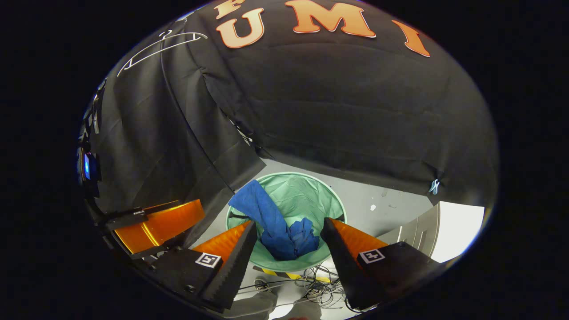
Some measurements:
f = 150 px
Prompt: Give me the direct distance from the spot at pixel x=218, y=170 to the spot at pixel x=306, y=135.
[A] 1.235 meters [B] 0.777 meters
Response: B

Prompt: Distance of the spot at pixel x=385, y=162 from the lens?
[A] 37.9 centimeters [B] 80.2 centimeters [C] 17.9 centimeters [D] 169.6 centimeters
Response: B

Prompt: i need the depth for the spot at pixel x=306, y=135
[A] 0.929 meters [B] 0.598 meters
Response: A

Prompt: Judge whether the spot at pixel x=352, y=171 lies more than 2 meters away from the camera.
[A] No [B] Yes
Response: A

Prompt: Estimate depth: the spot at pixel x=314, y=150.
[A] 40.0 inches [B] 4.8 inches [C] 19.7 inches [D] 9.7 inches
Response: A

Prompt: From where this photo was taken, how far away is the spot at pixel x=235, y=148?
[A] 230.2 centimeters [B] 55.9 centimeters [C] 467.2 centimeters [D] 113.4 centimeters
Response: D

